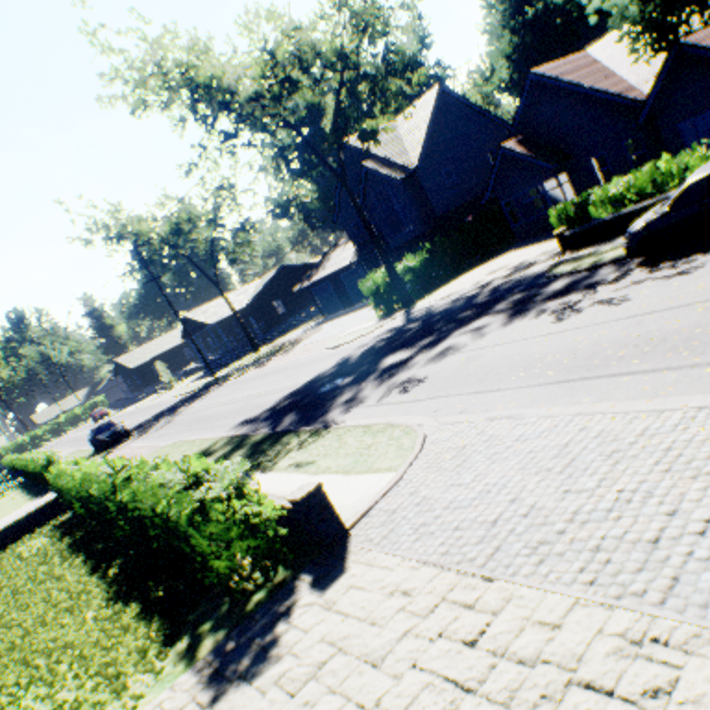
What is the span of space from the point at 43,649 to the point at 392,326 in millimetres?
19563

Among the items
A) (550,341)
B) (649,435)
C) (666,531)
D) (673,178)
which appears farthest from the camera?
(673,178)

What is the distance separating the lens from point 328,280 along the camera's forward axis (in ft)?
177

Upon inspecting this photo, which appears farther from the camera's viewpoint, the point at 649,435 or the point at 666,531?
the point at 649,435

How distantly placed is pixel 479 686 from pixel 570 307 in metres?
11.6

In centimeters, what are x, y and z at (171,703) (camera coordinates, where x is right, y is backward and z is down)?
(-214, -706, 413)

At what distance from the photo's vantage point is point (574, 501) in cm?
637

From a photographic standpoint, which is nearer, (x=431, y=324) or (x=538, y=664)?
(x=538, y=664)

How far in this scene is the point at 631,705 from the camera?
379 centimetres

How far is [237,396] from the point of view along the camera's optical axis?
32811 millimetres

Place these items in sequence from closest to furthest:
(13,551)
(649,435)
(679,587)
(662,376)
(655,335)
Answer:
1. (679,587)
2. (649,435)
3. (662,376)
4. (655,335)
5. (13,551)

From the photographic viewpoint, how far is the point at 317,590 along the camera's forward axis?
305 inches

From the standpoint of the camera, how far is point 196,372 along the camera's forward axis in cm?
8047

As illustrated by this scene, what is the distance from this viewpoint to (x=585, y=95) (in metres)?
28.8

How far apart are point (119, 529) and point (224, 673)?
7.87 meters

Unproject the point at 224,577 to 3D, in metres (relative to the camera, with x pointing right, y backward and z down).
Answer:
(-1.82, -8.52, 3.19)

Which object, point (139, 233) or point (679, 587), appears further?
point (139, 233)

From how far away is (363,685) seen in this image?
5.51m

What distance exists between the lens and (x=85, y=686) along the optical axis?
8712 millimetres

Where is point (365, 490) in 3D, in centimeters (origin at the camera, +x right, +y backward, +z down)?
(20, -991, 231)

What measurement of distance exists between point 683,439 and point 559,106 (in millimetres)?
28263

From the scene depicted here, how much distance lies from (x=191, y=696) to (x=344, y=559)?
2425mm

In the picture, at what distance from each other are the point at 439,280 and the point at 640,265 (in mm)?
20306
